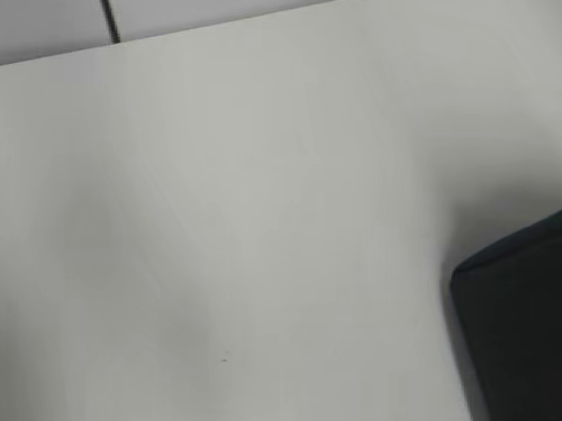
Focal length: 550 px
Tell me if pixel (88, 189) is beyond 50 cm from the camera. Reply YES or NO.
NO
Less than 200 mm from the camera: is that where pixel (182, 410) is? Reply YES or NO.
NO
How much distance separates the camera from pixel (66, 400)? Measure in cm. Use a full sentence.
The distance between the lens and pixel (66, 400) is 37.3 cm.
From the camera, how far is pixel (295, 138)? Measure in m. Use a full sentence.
The camera is separated from pixel (295, 138) by 0.454 m.
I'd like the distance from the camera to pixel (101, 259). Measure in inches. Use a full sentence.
The camera is separated from pixel (101, 259) by 16.0 in.
